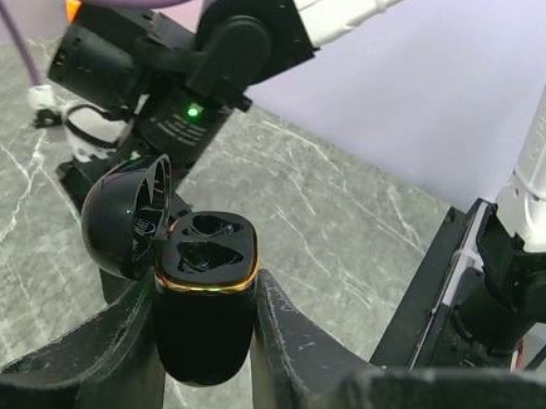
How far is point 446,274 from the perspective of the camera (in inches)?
23.92

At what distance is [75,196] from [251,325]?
30.3 centimetres

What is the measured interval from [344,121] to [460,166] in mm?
189

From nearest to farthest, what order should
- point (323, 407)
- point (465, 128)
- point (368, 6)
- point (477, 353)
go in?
point (323, 407), point (368, 6), point (477, 353), point (465, 128)

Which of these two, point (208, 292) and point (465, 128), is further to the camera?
point (465, 128)

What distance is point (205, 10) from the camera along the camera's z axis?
0.29m

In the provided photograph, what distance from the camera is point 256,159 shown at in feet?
2.26

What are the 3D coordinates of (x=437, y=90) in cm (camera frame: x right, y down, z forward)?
(23.3, -16.1, 72.2)

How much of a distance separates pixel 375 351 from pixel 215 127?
0.28 meters

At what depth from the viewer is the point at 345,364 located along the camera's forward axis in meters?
0.08

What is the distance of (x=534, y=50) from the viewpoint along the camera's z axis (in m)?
0.65

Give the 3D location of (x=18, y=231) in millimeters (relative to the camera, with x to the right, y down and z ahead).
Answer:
(-250, 26, 462)

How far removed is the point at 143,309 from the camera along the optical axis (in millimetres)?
105

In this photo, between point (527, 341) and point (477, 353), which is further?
point (527, 341)

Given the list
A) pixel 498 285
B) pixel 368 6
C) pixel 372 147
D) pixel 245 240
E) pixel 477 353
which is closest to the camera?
pixel 245 240

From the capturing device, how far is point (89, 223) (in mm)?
97

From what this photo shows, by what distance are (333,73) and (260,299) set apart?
714 mm

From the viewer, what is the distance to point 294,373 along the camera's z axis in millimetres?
73

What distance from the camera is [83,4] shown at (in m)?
0.30

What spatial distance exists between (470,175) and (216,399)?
537 millimetres

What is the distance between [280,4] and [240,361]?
224mm

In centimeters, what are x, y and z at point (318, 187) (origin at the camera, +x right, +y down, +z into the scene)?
(6.0, -2.2, 67.5)
